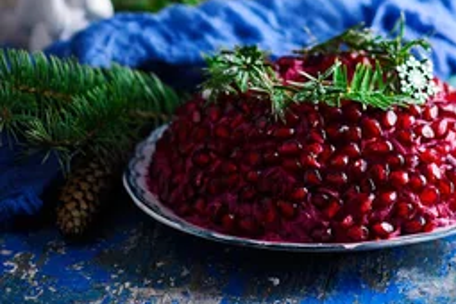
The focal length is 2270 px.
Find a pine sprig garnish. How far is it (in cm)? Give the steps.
Position in the image: (337, 77)
Edges: (206, 79), (431, 70)
Span in the image = √((431 - 206)² + (79 - 70)²) = 225 px
Physical span ≈ 11.9 cm
Depth = focal length × physical span / span in the image = 2270 × 11.9 / 225 = 120.1 cm
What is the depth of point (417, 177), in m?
1.161
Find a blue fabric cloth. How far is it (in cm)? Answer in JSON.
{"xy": [310, 13], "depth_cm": 140.1}
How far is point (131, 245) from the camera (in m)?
1.188
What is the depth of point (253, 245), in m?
1.140
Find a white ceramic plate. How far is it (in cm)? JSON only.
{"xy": [210, 235], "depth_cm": 114.0}
